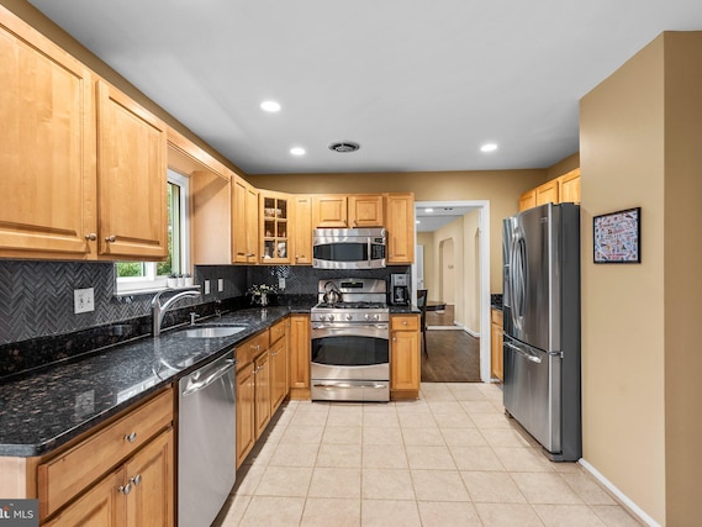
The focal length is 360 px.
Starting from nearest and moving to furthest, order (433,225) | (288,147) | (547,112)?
(547,112)
(288,147)
(433,225)

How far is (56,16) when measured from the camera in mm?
1631

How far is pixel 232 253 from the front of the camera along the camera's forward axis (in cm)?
308

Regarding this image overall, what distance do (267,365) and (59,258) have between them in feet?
5.87

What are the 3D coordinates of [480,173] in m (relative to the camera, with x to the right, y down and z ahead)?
(1.52, -1.06, 4.23)

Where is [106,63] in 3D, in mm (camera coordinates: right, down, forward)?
(-1374, -1124, 2007)

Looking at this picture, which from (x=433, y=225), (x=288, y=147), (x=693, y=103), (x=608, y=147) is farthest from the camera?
(x=433, y=225)

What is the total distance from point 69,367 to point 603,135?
3.17m

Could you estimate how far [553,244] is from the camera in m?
2.48

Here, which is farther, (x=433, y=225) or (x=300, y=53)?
(x=433, y=225)

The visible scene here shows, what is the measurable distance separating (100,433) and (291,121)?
2.40 m

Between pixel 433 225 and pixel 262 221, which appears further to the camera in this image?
pixel 433 225

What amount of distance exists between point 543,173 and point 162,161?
396 cm

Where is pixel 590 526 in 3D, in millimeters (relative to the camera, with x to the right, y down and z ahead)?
(1249, 1373, 1887)

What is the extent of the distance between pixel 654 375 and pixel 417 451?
155 centimetres

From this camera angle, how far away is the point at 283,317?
132 inches

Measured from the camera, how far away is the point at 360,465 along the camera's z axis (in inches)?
96.1

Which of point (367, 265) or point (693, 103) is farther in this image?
point (367, 265)

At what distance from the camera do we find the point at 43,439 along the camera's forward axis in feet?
2.93

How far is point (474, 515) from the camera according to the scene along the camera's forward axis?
1974 mm

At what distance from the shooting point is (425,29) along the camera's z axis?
175 centimetres

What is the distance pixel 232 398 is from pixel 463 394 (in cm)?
264

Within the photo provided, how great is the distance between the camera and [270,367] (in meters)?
2.94
